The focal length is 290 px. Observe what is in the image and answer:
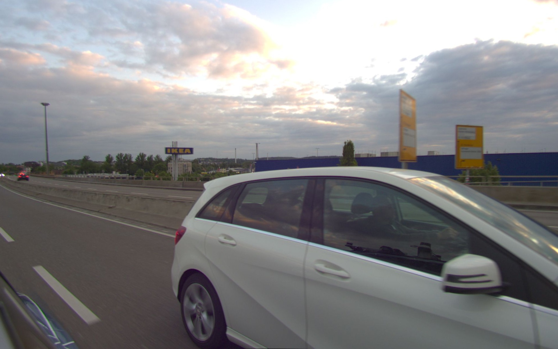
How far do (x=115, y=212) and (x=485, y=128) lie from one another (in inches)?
1062

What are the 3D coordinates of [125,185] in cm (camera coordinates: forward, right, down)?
(3610, -1859, 148)

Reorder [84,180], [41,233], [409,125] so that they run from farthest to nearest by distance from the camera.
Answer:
[84,180], [409,125], [41,233]

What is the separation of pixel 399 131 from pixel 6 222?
16396mm

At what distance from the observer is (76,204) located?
15.7m

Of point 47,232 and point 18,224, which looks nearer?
point 47,232

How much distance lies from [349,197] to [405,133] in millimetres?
14106

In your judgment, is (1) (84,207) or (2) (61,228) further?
(1) (84,207)

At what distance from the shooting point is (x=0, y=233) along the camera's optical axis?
790cm

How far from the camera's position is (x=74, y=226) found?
895 cm

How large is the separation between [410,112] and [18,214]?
18977 millimetres

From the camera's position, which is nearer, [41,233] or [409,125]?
[41,233]

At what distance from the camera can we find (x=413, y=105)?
1616 centimetres

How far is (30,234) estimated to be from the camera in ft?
25.4

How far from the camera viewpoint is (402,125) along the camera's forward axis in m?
14.4

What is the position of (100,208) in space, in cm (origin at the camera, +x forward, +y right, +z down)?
(1326, -796, 153)

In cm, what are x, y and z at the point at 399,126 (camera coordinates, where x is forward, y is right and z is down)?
(1423, 612, -222)

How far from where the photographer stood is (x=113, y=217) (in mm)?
10948

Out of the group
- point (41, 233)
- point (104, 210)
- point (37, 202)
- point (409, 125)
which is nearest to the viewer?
point (41, 233)

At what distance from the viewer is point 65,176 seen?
62682 millimetres

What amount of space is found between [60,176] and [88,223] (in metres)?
70.8

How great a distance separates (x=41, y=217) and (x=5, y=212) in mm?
3592

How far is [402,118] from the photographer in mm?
15510
